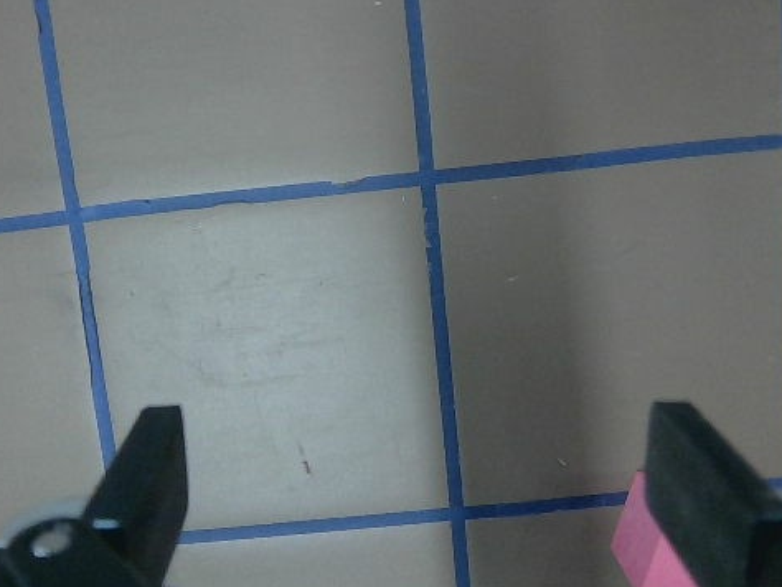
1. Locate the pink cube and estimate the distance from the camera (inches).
(650, 553), 19.1 inches
